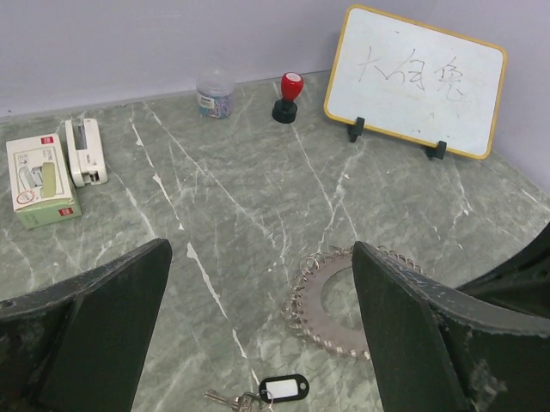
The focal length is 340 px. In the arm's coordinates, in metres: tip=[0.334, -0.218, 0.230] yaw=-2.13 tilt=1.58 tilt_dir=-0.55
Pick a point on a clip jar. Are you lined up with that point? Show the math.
Clip jar: pixel (215, 93)
Where the gripper would land, going straight down: (229, 378)
Offset right in the picture: about -0.067 m
Offset up in the picture: about 0.378 m
Picture right, in the arm's axes = (cos(yaw), sin(yaw)) = (cos(-2.13), sin(-2.13)) = (-0.531, -0.848)
Picture up, in the arm's axes = (-sin(yaw), cos(yaw)) = (0.848, -0.531)
Move = offset right * picture right + offset up * picture up = -0.067 * (-0.531, -0.848) + 0.378 * (0.848, -0.531) = (0.356, -0.144) m
New position = tip + move = (0.334, -0.218) + (0.356, -0.144) = (0.690, -0.362) m
Length of the move = sqrt(0.356^2 + (-0.144)^2) = 0.384 m
Lined up (within 0.02 m)? 0.384 >= 0.02, so no
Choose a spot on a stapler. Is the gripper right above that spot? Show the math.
Stapler: pixel (86, 153)
Where the gripper would land, going straight down: (229, 378)
Offset right in the picture: about -0.202 m
Offset up in the picture: about 0.229 m
Picture right, in the arm's axes = (cos(yaw), sin(yaw)) = (cos(-2.13), sin(-2.13)) = (-0.531, -0.848)
Picture up, in the arm's axes = (-sin(yaw), cos(yaw)) = (0.848, -0.531)
Move = offset right * picture right + offset up * picture up = -0.202 * (-0.531, -0.848) + 0.229 * (0.848, -0.531) = (0.301, 0.050) m
New position = tip + move = (0.334, -0.218) + (0.301, 0.050) = (0.635, -0.168) m
Length of the move = sqrt(0.301^2 + 0.050^2) = 0.305 m
Lined up (within 0.02 m)? 0.305 >= 0.02, so no
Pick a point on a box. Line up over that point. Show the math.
Box: pixel (39, 182)
Where the gripper would land, going straight down: (229, 378)
Offset right in the picture: about -0.227 m
Offset up in the picture: about 0.167 m
Picture right, in the arm's axes = (cos(yaw), sin(yaw)) = (cos(-2.13), sin(-2.13)) = (-0.531, -0.848)
Picture up, in the arm's axes = (-sin(yaw), cos(yaw)) = (0.848, -0.531)
Move = offset right * picture right + offset up * picture up = -0.227 * (-0.531, -0.848) + 0.167 * (0.848, -0.531) = (0.262, 0.104) m
New position = tip + move = (0.334, -0.218) + (0.262, 0.104) = (0.596, -0.114) m
Length of the move = sqrt(0.262^2 + 0.104^2) = 0.282 m
Lined up already (within 0.02 m)? 0.282 >= 0.02, so no
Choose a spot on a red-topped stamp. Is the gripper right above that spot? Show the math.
Red-topped stamp: pixel (288, 95)
Where the gripper would land, going straight down: (229, 378)
Offset right in the picture: about 0.045 m
Offset up in the picture: about 0.397 m
Picture right, in the arm's axes = (cos(yaw), sin(yaw)) = (cos(-2.13), sin(-2.13)) = (-0.531, -0.848)
Picture up, in the arm's axes = (-sin(yaw), cos(yaw)) = (0.848, -0.531)
Move = offset right * picture right + offset up * picture up = 0.045 * (-0.531, -0.848) + 0.397 * (0.848, -0.531) = (0.313, -0.249) m
New position = tip + move = (0.334, -0.218) + (0.313, -0.249) = (0.647, -0.467) m
Length of the move = sqrt(0.313^2 + (-0.249)^2) = 0.400 m
Lined up (within 0.02 m)? 0.400 >= 0.02, so no
